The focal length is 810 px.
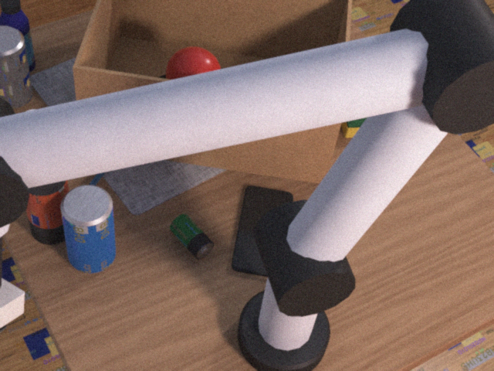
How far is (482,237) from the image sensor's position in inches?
48.11

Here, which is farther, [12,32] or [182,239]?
[12,32]

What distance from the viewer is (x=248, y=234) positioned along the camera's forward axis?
1.18 meters

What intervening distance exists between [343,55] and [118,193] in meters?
0.59

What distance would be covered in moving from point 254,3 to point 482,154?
124.5cm

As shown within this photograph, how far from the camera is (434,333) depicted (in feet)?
3.66

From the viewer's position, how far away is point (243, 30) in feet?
4.48

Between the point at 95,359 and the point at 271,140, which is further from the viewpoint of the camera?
the point at 271,140

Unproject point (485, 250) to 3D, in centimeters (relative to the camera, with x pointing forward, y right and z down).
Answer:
(120.9, 35.5, 9.6)

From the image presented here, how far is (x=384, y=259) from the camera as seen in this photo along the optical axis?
1182 mm

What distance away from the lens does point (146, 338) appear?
3.513 feet

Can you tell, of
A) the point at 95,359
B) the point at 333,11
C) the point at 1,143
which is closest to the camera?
the point at 1,143

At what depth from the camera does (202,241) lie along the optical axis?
1133 mm

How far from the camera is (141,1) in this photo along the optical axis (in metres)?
1.34

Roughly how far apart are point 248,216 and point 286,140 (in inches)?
4.92

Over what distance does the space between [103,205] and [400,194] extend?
1.555 ft

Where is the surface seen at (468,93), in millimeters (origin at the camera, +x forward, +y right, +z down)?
(684, 186, -78)
